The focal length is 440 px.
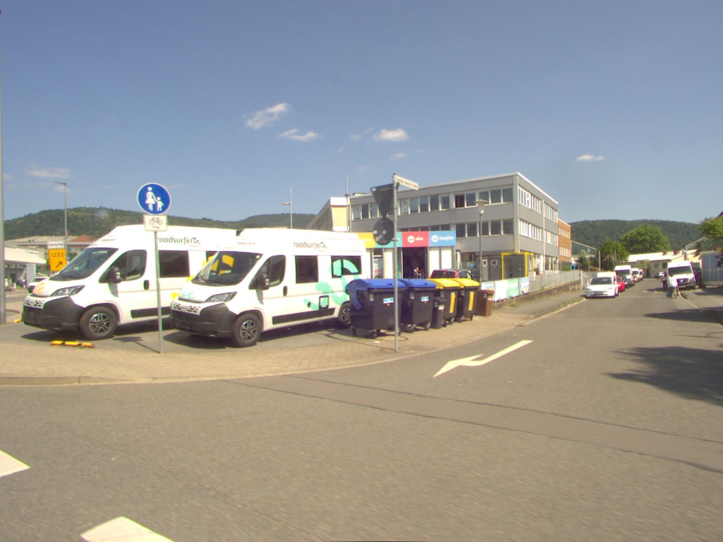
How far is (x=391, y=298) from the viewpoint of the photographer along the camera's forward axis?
37.2 ft

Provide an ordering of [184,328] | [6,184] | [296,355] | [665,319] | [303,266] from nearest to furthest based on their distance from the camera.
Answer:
[296,355] → [184,328] → [303,266] → [6,184] → [665,319]

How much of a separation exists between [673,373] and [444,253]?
32842mm

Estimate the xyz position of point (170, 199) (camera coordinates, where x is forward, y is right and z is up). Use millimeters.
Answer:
(8946, -3783, 1360)

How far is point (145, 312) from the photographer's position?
10.9 meters

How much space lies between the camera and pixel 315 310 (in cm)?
1143

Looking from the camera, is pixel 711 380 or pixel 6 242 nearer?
pixel 711 380

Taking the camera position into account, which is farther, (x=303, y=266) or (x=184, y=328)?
(x=303, y=266)

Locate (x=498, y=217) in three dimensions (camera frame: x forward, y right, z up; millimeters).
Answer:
(47894, 14948, 5651)

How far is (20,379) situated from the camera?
22.0 ft

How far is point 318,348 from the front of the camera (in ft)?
32.5

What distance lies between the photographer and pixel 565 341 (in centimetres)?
1072

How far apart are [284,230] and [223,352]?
3493 mm

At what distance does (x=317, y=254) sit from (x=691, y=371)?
8.15m

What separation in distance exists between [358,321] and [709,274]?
4306cm

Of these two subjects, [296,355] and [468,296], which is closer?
[296,355]

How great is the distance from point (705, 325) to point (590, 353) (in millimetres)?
7623

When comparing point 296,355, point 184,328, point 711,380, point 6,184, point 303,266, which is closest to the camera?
point 711,380

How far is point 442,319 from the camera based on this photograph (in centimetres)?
1350

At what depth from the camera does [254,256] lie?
412 inches

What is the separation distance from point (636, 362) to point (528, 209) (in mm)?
45701

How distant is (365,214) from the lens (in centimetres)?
6600

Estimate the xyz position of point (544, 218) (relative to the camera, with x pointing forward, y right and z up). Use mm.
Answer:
(56560, 23637, 6521)
